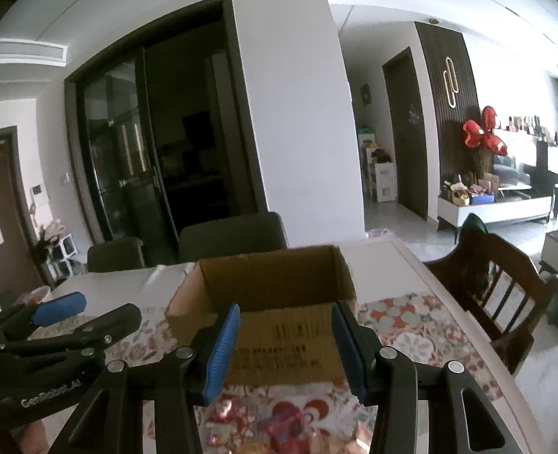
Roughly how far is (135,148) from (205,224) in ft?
4.010

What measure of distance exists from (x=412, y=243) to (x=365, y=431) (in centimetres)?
225.7

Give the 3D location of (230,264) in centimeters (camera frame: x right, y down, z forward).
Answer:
(-8.0, 6.1, 38.7)

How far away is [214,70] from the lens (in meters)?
1.362

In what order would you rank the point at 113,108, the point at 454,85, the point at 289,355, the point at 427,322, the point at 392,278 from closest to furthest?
the point at 289,355 → the point at 427,322 → the point at 392,278 → the point at 113,108 → the point at 454,85

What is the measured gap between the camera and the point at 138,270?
0.788m

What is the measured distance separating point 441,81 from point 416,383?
2.750 m

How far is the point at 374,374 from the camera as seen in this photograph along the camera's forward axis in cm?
6.5

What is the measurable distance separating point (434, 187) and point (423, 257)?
90.6 cm

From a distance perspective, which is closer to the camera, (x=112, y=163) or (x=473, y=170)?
(x=112, y=163)

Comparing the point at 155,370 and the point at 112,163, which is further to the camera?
the point at 112,163

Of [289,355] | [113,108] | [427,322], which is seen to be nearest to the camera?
[289,355]

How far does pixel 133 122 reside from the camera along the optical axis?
4.656ft

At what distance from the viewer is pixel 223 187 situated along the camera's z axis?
1646 millimetres

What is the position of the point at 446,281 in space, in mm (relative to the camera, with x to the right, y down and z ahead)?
(474, 149, 549)

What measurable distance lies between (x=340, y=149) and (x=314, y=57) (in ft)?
1.954

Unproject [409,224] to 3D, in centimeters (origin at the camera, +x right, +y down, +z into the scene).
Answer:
(154.0, -4.7, 255.0)

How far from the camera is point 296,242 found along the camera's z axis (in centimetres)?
155.5

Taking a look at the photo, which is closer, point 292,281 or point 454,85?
point 292,281

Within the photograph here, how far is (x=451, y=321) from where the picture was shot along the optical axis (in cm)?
32.3

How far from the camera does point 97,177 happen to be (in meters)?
1.560

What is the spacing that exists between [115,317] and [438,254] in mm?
2285

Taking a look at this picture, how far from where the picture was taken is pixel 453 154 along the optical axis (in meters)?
1.951
